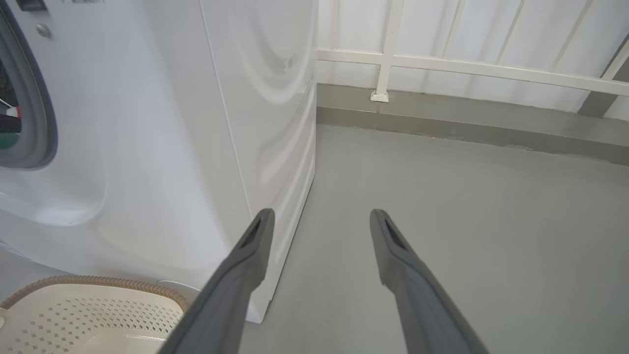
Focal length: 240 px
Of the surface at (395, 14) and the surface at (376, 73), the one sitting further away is the surface at (376, 73).
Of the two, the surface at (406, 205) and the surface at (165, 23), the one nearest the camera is the surface at (165, 23).
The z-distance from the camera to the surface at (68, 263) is 42.0 centimeters.
